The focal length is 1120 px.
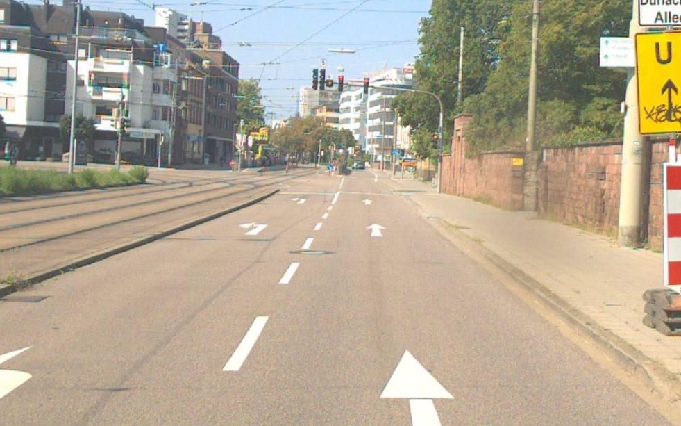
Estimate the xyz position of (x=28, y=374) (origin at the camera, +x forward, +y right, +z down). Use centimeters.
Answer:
(808, -219, 108)

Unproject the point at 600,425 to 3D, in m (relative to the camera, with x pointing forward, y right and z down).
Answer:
(6.54, 1.52, 1.18)

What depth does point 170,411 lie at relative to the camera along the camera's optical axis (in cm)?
684

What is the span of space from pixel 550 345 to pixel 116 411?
4.16m

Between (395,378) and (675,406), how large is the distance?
1.96 m

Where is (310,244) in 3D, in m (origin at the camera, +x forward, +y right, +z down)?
(21.48, -0.56, 0.58)

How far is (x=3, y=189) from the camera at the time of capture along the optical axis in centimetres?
3581

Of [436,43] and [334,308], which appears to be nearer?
[334,308]

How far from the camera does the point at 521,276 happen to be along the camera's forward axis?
47.3 feet

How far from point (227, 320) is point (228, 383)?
3.19m

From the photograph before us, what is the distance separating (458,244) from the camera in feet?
71.4

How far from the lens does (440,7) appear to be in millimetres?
72699

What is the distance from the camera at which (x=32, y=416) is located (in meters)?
6.76

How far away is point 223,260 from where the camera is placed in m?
17.9

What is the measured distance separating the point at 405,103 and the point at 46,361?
2560 inches

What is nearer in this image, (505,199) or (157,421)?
(157,421)

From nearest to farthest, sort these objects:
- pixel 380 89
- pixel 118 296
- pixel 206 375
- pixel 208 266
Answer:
1. pixel 206 375
2. pixel 118 296
3. pixel 208 266
4. pixel 380 89

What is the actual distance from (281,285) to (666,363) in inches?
264

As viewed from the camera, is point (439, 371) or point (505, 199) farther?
point (505, 199)

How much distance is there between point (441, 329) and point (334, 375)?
2.40 meters

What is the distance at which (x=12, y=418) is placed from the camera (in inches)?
266

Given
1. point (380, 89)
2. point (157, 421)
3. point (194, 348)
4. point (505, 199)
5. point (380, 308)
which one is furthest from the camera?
point (380, 89)

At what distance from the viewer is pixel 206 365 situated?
842 centimetres
